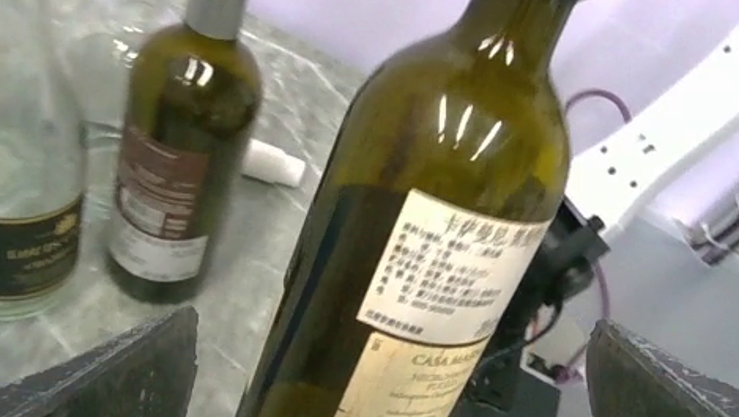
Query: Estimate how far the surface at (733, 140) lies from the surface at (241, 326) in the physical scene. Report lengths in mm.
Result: Looks like 572mm.
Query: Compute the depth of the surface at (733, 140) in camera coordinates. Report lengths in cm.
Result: About 73.5cm.
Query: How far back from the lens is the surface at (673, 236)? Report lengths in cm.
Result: 80.0cm, roughly.
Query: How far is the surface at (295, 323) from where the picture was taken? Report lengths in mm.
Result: Approximately 222mm.
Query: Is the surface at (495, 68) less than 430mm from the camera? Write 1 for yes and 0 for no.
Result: 1
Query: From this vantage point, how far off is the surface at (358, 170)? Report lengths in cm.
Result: It's 20.0cm away.
